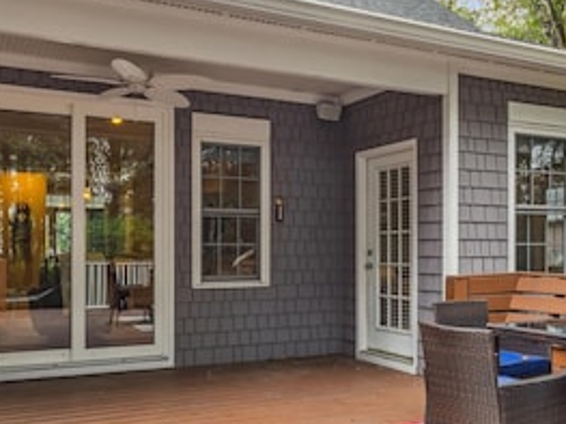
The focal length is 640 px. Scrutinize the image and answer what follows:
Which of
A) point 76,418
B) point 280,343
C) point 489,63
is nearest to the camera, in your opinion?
point 76,418

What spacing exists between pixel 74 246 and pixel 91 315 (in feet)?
2.13

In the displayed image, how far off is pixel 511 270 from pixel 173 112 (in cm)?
354

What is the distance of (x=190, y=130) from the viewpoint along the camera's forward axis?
6.35 meters

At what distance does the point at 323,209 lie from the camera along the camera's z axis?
6.95 meters

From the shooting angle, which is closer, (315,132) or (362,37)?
(362,37)

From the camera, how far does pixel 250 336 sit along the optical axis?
257 inches

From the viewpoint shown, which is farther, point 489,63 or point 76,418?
point 489,63

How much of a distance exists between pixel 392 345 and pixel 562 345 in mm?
3119

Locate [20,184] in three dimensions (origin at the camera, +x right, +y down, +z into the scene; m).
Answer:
(-2.29, -0.23, 5.69)

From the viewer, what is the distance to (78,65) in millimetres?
5752

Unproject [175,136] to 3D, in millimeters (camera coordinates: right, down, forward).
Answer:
(-1034, -709, 6281)

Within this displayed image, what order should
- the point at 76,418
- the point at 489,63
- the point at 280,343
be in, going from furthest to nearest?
the point at 280,343
the point at 489,63
the point at 76,418

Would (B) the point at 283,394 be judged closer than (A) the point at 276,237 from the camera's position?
Yes

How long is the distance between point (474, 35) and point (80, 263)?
12.7ft

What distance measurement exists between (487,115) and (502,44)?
2.49 ft

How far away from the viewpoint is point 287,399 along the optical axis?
16.1 feet

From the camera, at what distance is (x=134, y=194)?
6.10 metres

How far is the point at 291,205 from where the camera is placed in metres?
6.80

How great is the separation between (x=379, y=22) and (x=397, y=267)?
2567 mm

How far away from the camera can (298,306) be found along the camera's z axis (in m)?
6.79

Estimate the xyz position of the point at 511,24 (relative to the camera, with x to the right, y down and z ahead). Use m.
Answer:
(5.31, -4.30, 15.10)

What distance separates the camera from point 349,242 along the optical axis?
22.9 feet
